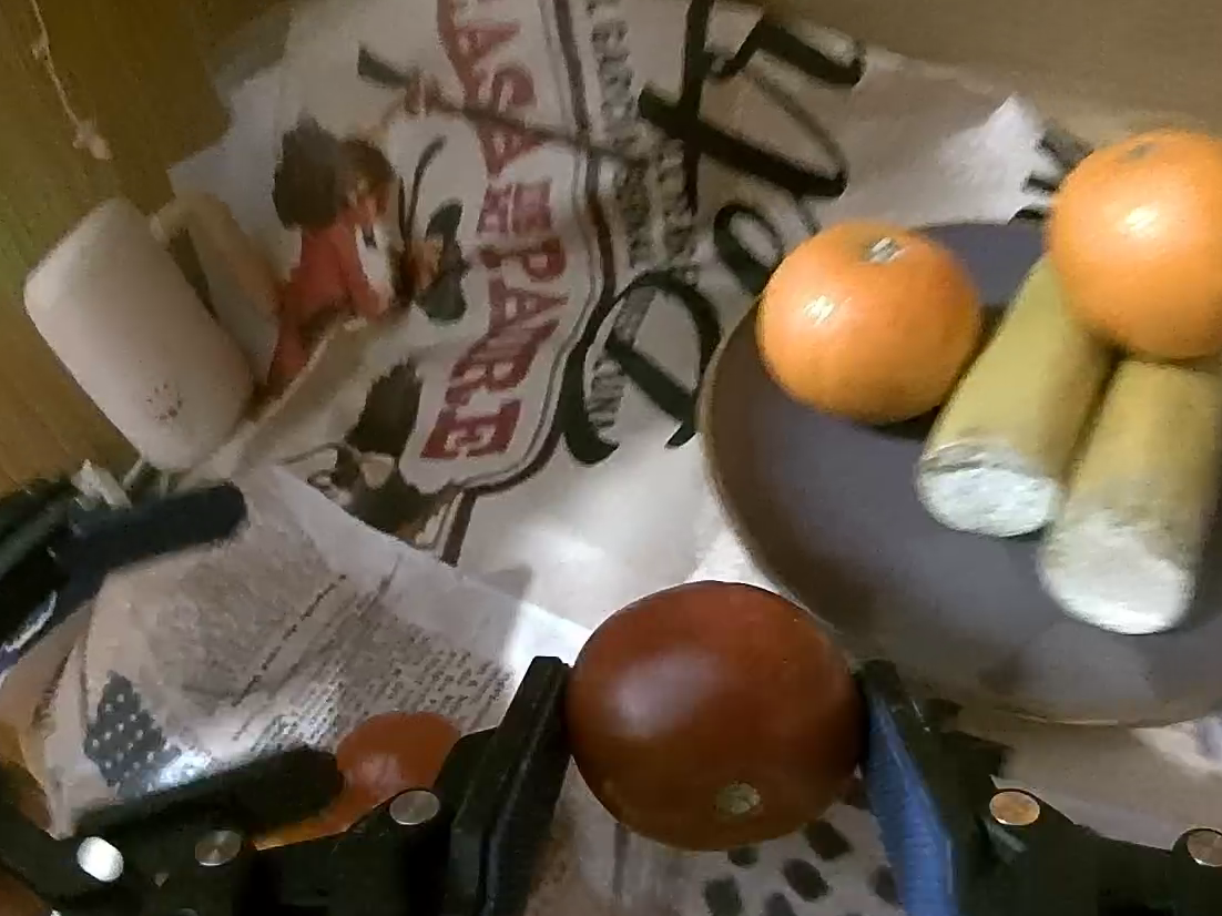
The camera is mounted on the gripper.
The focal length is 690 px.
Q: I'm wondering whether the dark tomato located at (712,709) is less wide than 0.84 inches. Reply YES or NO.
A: NO
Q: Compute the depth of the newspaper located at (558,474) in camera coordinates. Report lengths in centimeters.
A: 22.0 centimeters
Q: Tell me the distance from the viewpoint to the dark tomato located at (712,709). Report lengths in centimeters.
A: 9.7 centimeters
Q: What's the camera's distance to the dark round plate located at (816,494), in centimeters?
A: 18.3 centimeters
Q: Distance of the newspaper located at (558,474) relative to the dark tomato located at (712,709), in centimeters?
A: 13.8 centimeters
